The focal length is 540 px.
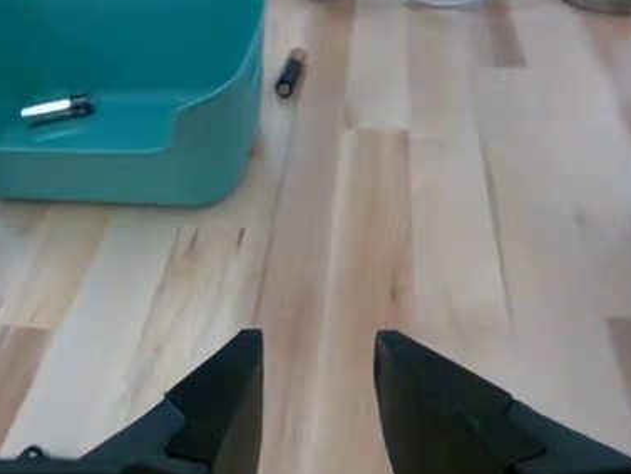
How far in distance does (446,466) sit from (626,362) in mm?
207

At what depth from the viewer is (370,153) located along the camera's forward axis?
0.35m

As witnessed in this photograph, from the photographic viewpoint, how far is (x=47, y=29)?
0.37 meters

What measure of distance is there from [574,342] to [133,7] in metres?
0.33

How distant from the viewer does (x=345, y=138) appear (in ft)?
1.18

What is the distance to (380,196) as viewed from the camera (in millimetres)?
320

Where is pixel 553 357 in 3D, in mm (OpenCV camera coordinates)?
(104, 53, 244)

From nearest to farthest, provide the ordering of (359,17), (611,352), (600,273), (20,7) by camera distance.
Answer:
(611,352), (600,273), (20,7), (359,17)

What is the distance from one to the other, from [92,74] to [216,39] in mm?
100

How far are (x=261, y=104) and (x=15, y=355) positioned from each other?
0.769 feet

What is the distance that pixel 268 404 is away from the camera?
22.9cm

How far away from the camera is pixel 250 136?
324mm

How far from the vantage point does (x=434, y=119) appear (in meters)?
0.37

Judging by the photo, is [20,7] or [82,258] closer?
[82,258]

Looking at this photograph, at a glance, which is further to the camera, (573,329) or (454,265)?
(454,265)

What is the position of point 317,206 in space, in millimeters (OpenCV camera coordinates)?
(0, -17, 315)

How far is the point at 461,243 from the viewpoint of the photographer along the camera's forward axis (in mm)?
293

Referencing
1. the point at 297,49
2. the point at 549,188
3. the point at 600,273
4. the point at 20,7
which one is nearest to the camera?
the point at 600,273

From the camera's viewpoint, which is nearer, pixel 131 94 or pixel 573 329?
pixel 573 329

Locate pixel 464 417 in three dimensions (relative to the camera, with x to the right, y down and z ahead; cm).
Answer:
(1.9, 2.3, 7.1)

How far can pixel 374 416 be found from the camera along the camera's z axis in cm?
22.5

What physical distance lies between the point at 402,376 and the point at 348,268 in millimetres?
195

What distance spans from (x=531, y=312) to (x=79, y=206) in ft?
0.84
